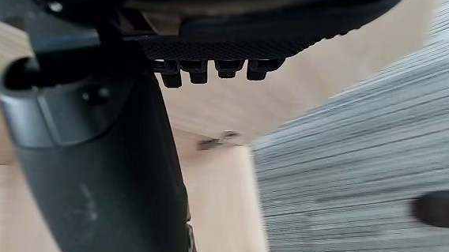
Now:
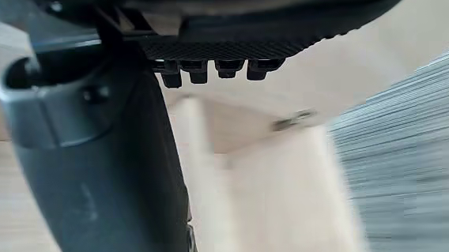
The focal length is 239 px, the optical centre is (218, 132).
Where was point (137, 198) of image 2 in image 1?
on the gripper
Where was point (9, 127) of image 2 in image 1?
on the gripper
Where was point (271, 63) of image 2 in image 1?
on the gripper
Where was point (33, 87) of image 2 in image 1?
on the gripper
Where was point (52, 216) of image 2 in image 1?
on the gripper
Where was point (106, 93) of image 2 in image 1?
on the gripper
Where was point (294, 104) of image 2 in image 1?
[217, 124]
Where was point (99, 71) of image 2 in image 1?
on the gripper
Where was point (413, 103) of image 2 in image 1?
[321, 128]
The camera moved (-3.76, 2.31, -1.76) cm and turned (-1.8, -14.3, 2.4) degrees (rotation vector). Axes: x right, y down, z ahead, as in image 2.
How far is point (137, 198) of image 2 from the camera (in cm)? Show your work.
Same point in image 1: it moves with the camera, so can't triangulate
Depth ≈ 5.3 cm
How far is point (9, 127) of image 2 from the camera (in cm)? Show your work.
Same point in image 1: it moves with the camera, so can't triangulate
Depth ≈ 4.3 cm
